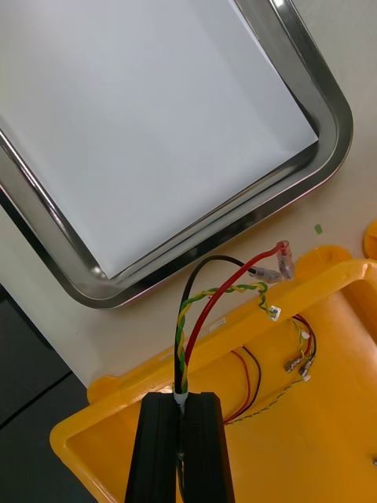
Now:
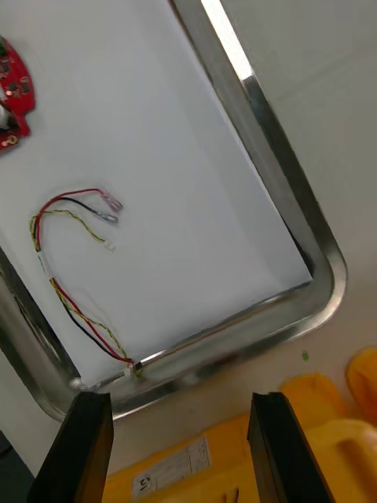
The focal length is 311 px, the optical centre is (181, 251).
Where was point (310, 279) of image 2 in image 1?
[315, 140]
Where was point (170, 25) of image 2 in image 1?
out of view
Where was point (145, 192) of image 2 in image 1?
[142, 72]
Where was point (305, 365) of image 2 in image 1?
[319, 238]
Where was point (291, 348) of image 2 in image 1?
[303, 222]
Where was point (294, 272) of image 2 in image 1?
[299, 136]
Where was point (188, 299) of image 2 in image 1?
[194, 179]
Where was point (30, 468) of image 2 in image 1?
[69, 362]
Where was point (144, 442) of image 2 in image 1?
[167, 331]
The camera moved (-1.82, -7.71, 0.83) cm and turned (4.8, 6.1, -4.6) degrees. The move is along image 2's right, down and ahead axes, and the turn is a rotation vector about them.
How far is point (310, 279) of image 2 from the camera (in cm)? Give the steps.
Match in image 1: (315, 140)
Lens distortion: small
Without the rotation = (315, 140) rotated by (-4.8, -6.1, 4.6) degrees = (282, 181)
Parallax in y = 181 - 279 = -98 px
Pixels from centre = 181 - 251 = -70 px
Depth = (focal length * move down - pixels from centre * move ahead) / parallax = (311 * (-7.71) - (-70) * 0.83) / (-98) = (-2397.81 - (-58.1)) / (-98) = -2339.71 / (-98) = 23.9 cm
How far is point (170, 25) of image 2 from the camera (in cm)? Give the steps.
Match in image 1: out of view, so can't triangulate
Depth ≈ 21.8 cm
